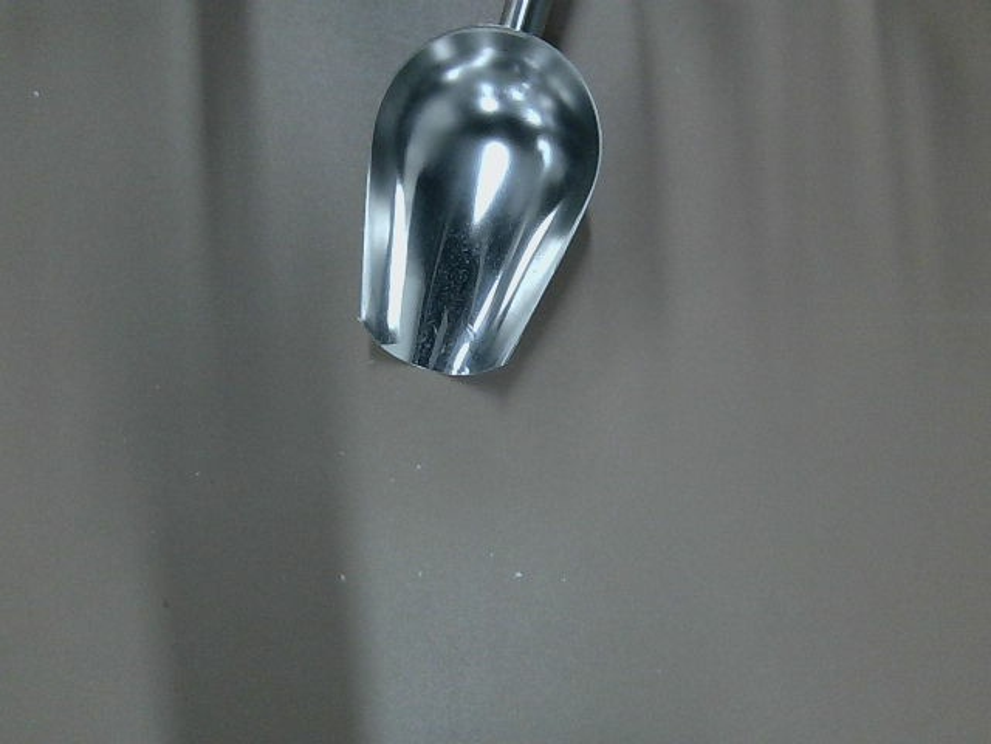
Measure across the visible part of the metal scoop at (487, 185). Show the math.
True span ≈ 9.5 cm
Endpoints: (369, 170), (588, 199)
Span in pixels = √((588 - 369)² + (199 - 170)²) = 221 px
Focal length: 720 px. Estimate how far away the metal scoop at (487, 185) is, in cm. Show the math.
Depth = focal length · true span / span in pixels = 720 · 9.5 / 221 = 31.0 cm
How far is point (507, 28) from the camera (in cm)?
30.1
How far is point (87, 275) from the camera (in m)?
0.328
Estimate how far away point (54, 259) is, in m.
0.327
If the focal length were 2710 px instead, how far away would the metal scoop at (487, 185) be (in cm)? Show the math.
Depth = focal length · true span / span in pixels = 2710 · 9.5 / 221 = 116.5 cm
